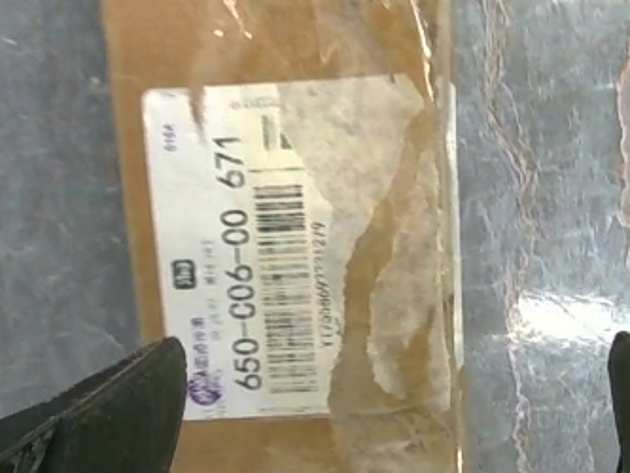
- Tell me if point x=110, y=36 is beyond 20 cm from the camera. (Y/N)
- N
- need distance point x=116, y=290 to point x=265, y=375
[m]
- 0.094 m
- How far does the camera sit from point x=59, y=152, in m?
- 0.244 m
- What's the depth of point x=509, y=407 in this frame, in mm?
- 241 mm
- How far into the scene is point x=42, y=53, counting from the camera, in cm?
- 24.0 cm
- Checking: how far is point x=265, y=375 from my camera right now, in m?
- 0.171 m
